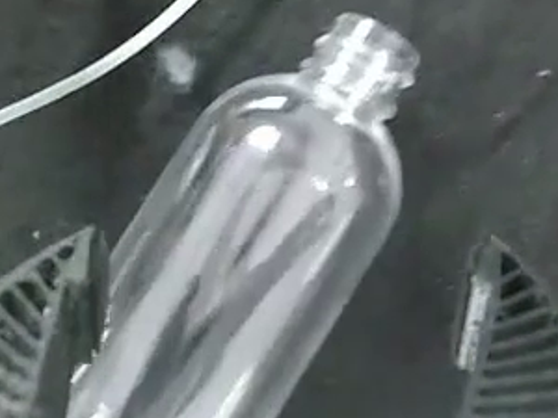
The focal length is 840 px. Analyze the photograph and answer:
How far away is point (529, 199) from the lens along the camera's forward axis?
16.9 cm

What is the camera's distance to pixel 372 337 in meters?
0.171

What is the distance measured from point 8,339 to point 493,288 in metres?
0.066

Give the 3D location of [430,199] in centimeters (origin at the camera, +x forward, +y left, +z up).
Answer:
(17.2, -3.0, 0.2)

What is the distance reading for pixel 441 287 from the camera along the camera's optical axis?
169mm

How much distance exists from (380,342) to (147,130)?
0.068 meters

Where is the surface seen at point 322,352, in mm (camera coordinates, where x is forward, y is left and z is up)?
(172, -8, -28)

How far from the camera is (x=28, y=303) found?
0.109 meters

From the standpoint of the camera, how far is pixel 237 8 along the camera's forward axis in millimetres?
189

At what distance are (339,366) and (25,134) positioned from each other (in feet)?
0.296

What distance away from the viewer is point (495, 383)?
10.5 cm

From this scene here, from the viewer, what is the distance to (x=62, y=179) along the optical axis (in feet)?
0.628

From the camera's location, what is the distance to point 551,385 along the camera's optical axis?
0.343 feet

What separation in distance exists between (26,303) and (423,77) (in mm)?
101

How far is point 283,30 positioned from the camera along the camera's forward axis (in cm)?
18.6

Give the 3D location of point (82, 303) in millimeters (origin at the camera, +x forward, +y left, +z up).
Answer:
(117, 27, -13)

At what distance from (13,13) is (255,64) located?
65mm

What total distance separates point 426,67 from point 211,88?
0.046m
